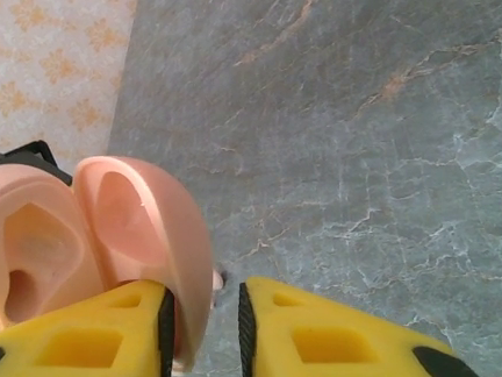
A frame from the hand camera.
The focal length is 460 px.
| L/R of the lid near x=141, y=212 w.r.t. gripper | Left. |
